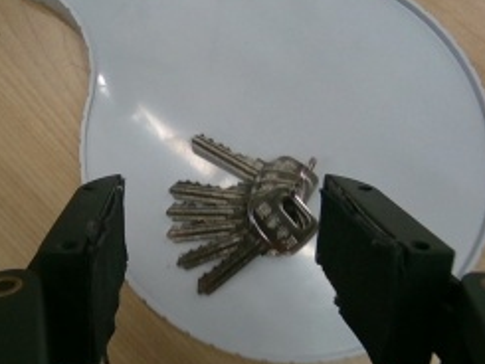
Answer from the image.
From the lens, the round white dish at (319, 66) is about 0.19 m away.
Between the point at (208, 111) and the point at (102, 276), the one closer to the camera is the point at (102, 276).
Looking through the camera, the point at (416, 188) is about 0.19 m away.
